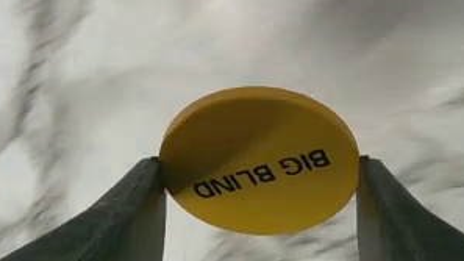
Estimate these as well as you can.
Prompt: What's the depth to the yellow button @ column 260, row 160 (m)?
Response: Roughly 0.144 metres.

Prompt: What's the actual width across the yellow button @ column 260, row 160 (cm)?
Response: Approximately 4.7 centimetres.

